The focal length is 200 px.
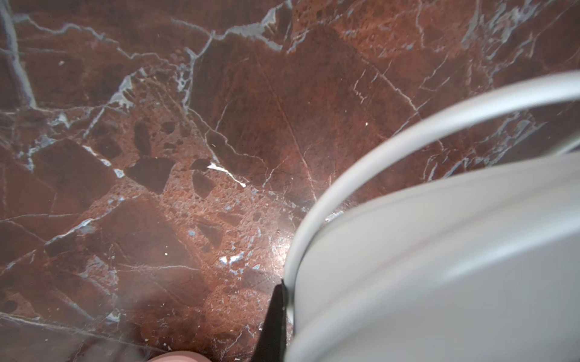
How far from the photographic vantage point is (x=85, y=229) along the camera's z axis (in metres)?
0.145

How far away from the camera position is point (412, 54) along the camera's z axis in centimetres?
11.8

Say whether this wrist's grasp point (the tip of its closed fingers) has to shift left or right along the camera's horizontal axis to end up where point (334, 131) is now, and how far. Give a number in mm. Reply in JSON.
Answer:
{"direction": "right", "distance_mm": 30}

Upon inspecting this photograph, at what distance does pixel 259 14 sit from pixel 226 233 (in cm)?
13.0

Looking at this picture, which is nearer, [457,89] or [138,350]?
[457,89]

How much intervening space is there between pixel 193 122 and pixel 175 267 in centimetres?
10.5

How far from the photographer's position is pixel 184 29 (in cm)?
11.1

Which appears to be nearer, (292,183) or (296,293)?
(296,293)

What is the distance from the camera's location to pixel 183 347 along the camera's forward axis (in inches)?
7.10

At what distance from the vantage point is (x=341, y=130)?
130 mm

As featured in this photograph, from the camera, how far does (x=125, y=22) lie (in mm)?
110

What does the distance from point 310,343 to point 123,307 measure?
0.610ft

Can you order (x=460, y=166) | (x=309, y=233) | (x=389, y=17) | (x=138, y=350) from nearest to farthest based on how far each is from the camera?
(x=309, y=233)
(x=389, y=17)
(x=460, y=166)
(x=138, y=350)

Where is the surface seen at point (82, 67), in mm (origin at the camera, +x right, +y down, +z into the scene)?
(-117, -60, 115)

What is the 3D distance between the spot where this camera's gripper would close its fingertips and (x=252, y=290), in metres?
0.082

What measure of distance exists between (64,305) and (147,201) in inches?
4.68

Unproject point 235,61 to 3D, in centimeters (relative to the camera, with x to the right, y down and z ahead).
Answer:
(-3.1, -6.3, 11.7)

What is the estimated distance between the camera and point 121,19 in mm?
109

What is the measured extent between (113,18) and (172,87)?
1.60 inches

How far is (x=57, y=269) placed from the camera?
0.154 metres

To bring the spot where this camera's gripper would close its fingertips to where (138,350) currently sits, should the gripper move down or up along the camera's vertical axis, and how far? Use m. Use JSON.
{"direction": "down", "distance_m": 0.090}

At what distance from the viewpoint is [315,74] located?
120 millimetres

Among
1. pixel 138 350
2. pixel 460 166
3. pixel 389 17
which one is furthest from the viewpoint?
pixel 138 350

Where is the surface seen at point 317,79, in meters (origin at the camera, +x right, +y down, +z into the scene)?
(0.017, -0.056, 0.120)

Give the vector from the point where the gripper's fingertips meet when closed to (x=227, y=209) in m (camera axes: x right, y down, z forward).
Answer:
(-0.042, -0.032, 0.049)

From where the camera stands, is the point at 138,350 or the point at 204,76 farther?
the point at 138,350

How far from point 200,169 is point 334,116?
0.302ft
